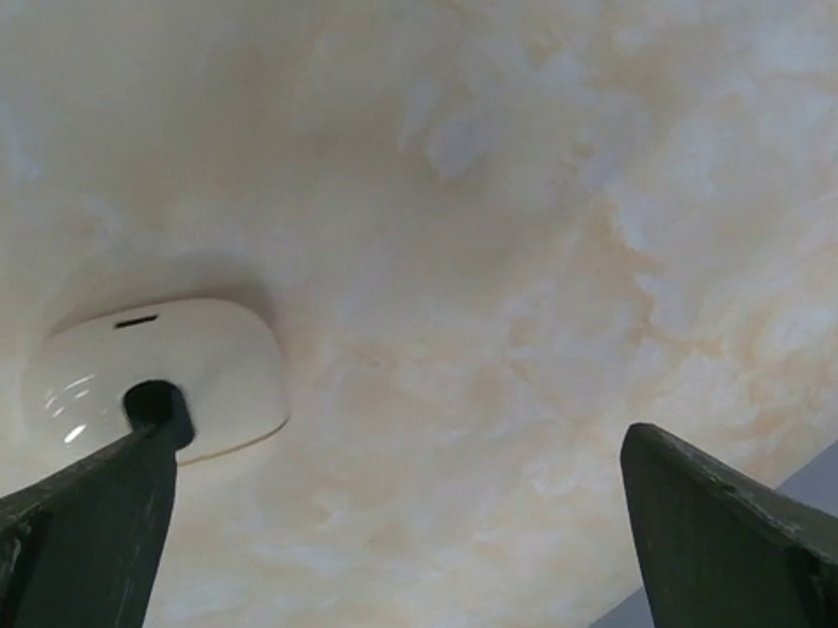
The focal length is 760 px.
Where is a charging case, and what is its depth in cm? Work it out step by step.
Position in the image: (200, 363)
Endpoints: (22, 401), (287, 368)
Span in the image = sqrt((287 - 22)**2 + (401 - 368)**2) = 267 px
True span ~ 5.8 cm
Distance from the camera = focal length * true span / span in the image = 760 * 5.8 / 267 = 16.5 cm
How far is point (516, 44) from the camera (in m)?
0.157
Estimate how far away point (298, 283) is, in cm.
17.4
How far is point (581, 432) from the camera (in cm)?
23.6
